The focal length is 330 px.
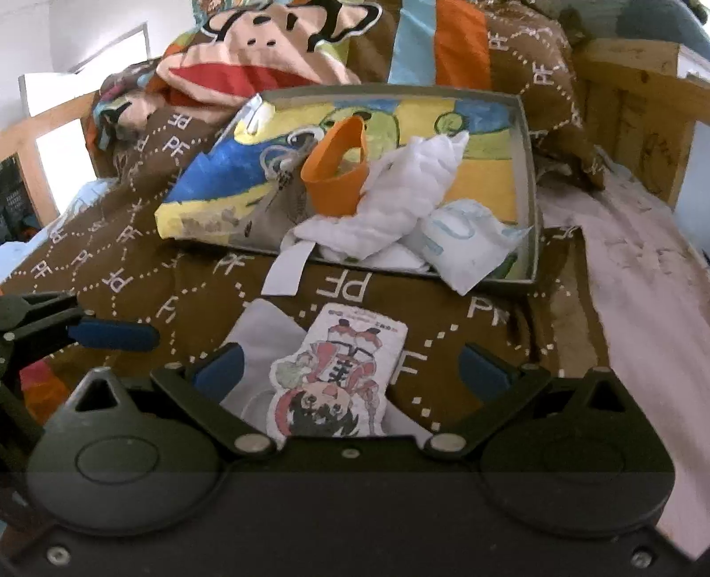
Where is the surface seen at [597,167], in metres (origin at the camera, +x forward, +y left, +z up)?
(0.334, -0.295, 0.140)

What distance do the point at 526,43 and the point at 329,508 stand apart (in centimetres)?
48.3

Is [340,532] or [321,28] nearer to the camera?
[340,532]

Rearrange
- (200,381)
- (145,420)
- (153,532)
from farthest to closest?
(200,381) → (145,420) → (153,532)

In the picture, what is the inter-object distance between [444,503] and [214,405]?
53 millimetres

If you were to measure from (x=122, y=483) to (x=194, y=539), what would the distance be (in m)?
0.02

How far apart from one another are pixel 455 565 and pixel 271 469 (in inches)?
1.39

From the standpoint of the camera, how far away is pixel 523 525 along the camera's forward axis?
0.04 meters

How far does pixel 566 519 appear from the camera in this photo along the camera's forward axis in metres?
0.04

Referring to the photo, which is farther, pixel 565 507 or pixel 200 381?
pixel 200 381

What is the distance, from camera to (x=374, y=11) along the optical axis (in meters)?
0.41

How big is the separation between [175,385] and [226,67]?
1.848ft

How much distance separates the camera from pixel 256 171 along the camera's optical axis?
377mm

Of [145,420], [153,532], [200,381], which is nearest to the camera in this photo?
[153,532]

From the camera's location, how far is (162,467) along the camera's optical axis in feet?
0.15

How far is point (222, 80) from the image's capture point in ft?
1.50

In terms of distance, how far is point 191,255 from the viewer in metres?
0.31

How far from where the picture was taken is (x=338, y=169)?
0.976ft

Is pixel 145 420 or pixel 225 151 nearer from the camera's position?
pixel 145 420

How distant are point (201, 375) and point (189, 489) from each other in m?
0.05

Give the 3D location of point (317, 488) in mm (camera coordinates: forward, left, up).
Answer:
(47, 7, -33)

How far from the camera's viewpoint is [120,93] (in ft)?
1.69

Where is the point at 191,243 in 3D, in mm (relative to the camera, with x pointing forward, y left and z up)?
(316, 171, 38)
